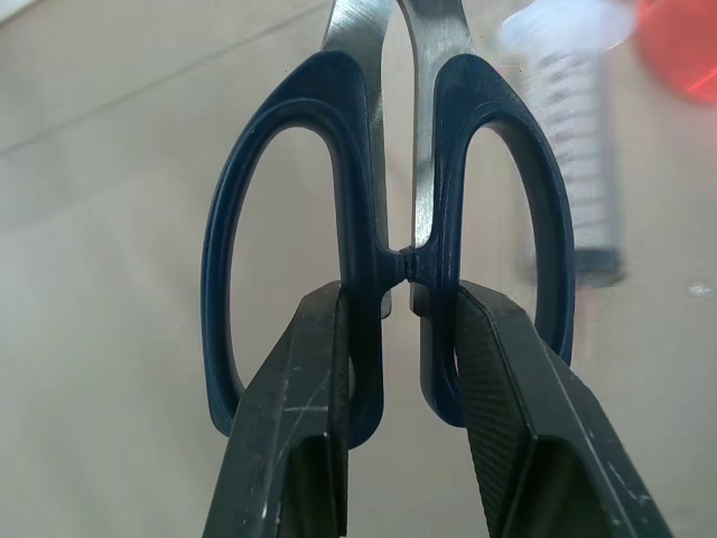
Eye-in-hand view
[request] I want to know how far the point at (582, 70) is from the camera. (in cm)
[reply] Maybe 20.9 centimetres.
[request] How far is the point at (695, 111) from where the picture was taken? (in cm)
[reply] Maybe 21.1 centimetres.
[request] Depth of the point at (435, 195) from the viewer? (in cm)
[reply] The depth is 8.8 centimetres.
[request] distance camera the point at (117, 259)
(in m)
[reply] It's about 0.186 metres away.
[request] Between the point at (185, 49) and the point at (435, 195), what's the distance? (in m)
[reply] Somewhere around 0.174 metres.
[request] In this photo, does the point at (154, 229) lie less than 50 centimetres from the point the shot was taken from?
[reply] yes
